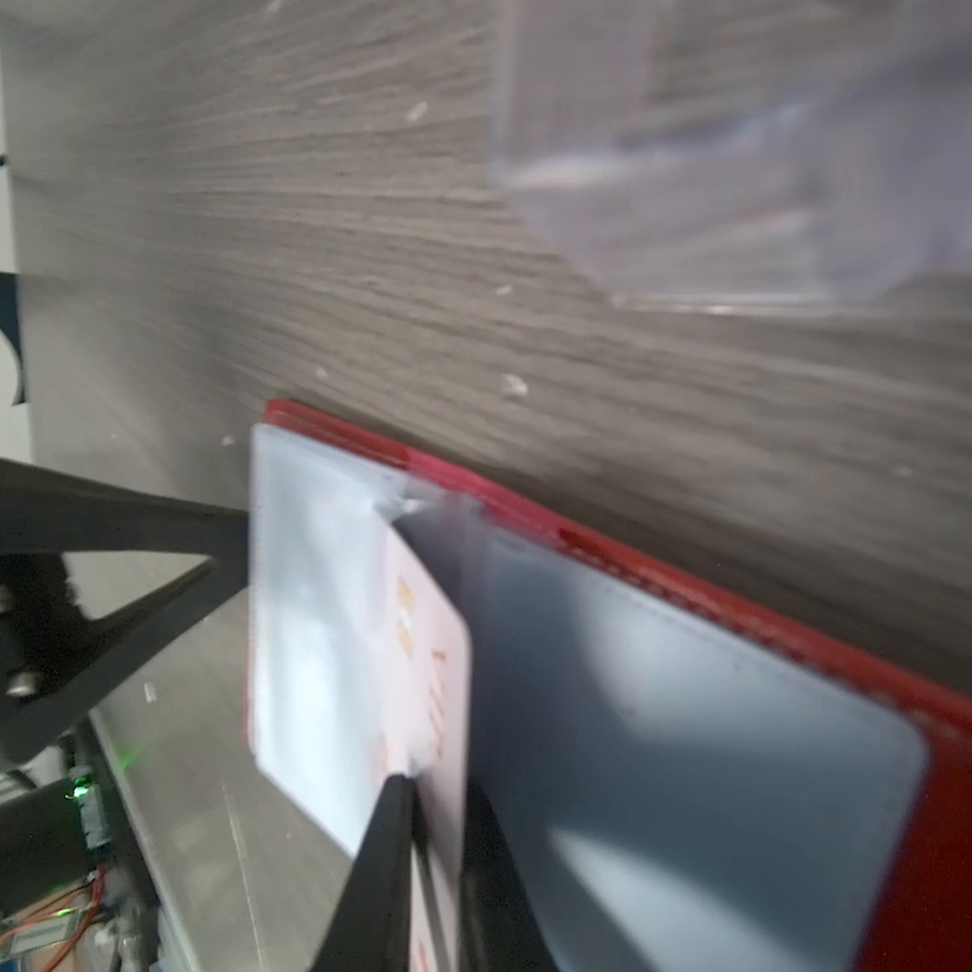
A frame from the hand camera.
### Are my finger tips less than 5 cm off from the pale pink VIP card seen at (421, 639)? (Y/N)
Y.

